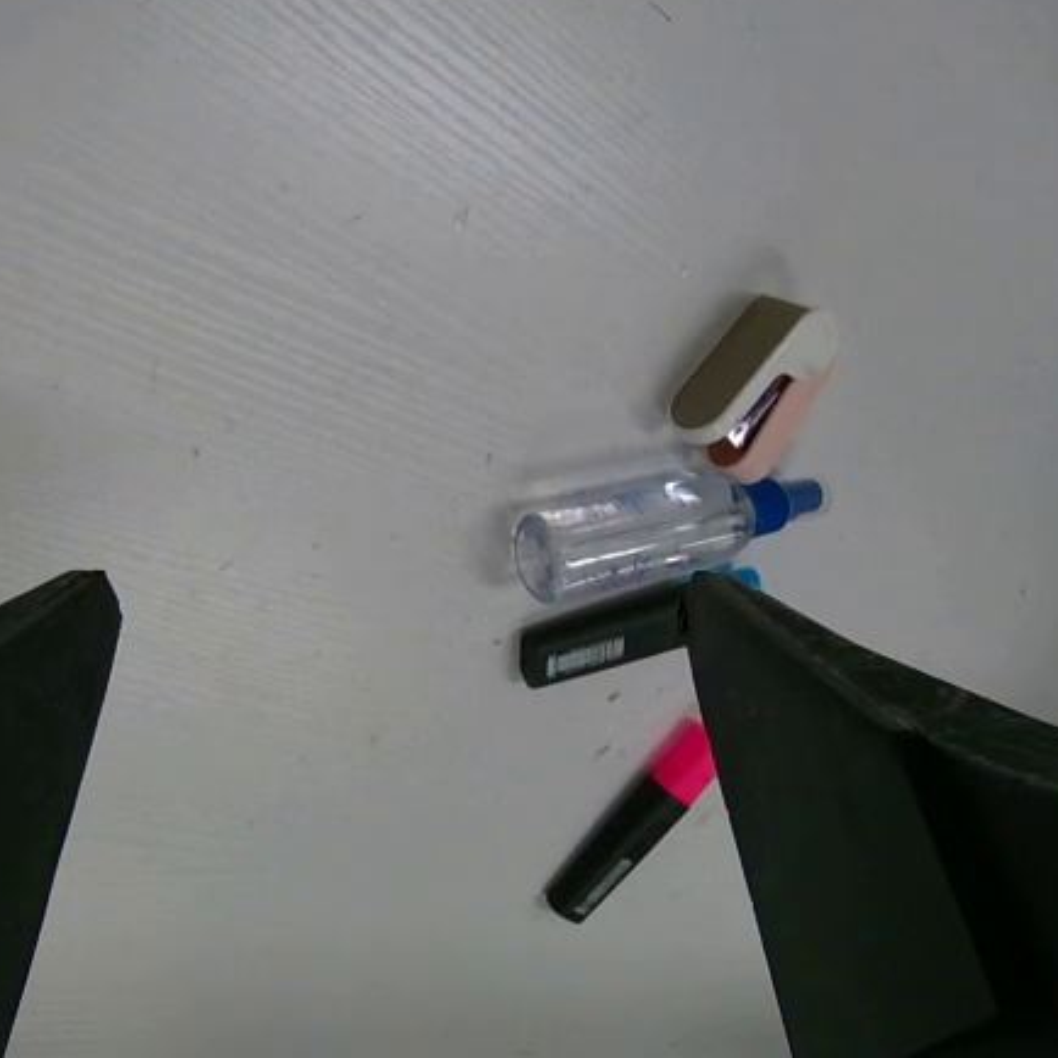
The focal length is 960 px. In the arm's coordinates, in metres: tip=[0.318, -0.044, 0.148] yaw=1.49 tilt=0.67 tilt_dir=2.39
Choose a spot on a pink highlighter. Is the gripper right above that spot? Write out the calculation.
Pink highlighter: at (659, 800)
Spot straight below the gripper: (193, 382)
Gap right in the picture ≈ 0.177 m
Gap up in the picture ≈ -0.208 m
Picture right, in the arm's axes = (cos(yaw), sin(yaw)) = (cos(1.49), sin(1.49)) = (0.081, 0.997)
Picture up, in the arm's axes = (-sin(yaw), cos(yaw)) = (-0.997, 0.081)
Move = gap right × picture right + gap up × picture up = 0.177 × (0.081, 0.997) + (-0.208) × (-0.997, 0.081) = (0.222, 0.160) m
New position = tip + move = (0.318, -0.044) + (0.222, 0.160) = (0.540, 0.116) m
Distance to move = √(0.222² + 0.160²) = 0.274 m
Lined up (within 0.02 m)? 0.274 ≥ 0.02, so no
